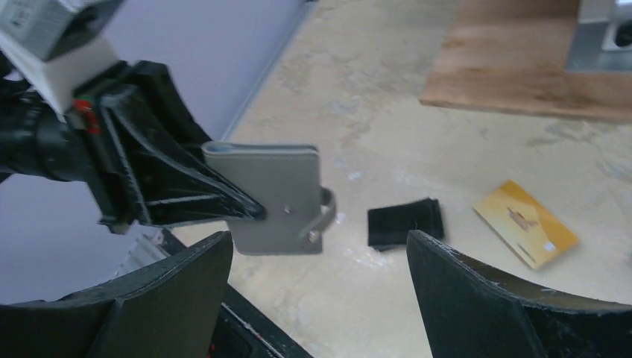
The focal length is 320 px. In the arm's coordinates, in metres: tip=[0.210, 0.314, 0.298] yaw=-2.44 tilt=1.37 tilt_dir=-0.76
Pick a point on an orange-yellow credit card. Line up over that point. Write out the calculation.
Orange-yellow credit card: pixel (538, 238)
Where the gripper would land: (440, 318)
Offset right in the picture ≈ 0.118 m
Offset up in the picture ≈ 0.070 m
Picture right, in the arm's axes = (cos(yaw), sin(yaw)) = (cos(-2.44), sin(-2.44)) = (-0.764, -0.645)
Picture up, in the arm's axes = (-sin(yaw), cos(yaw)) = (0.645, -0.764)
Move = offset right * picture right + offset up * picture up = 0.118 * (-0.764, -0.645) + 0.070 * (0.645, -0.764) = (-0.045, -0.130) m
Target = tip + move = (0.210, 0.314) + (-0.045, -0.130) = (0.165, 0.184) m
Length of the move = sqrt((-0.045)^2 + (-0.130)^2) = 0.138 m
Lined up before the move (within 0.02 m)? 0.138 >= 0.02, so no
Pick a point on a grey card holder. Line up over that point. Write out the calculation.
Grey card holder: pixel (273, 171)
Where the gripper would land: (440, 318)
Offset right in the picture ≈ -0.047 m
Offset up in the picture ≈ 0.064 m
Picture right, in the arm's axes = (cos(yaw), sin(yaw)) = (cos(-2.44), sin(-2.44)) = (-0.764, -0.645)
Picture up, in the arm's axes = (-sin(yaw), cos(yaw)) = (0.645, -0.764)
Move = offset right * picture right + offset up * picture up = -0.047 * (-0.764, -0.645) + 0.064 * (0.645, -0.764) = (0.077, -0.019) m
Target = tip + move = (0.210, 0.314) + (0.077, -0.019) = (0.287, 0.295) m
Length of the move = sqrt(0.077^2 + (-0.019)^2) = 0.079 m
Lined up before the move (within 0.02 m)? 0.079 >= 0.02, so no
